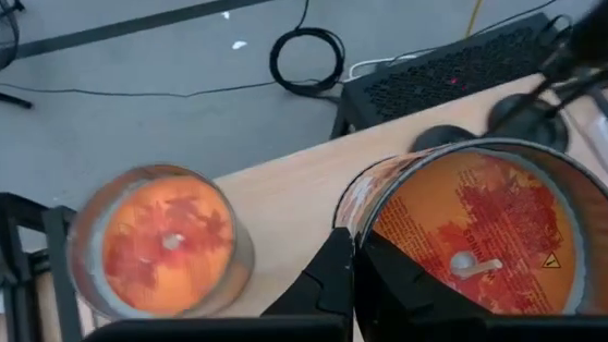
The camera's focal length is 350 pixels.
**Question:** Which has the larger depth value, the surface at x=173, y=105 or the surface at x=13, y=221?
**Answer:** When the surface at x=173, y=105 and the surface at x=13, y=221 are compared by camera distance, the farther is the surface at x=173, y=105.

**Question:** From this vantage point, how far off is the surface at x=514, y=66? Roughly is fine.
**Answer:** The camera's distance to the surface at x=514, y=66 comes out to 0.8 m.

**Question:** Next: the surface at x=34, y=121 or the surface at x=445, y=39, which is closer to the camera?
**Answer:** The nearer to the camera, of the surface at x=34, y=121 and the surface at x=445, y=39, is the surface at x=34, y=121.

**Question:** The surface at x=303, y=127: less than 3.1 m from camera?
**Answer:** yes

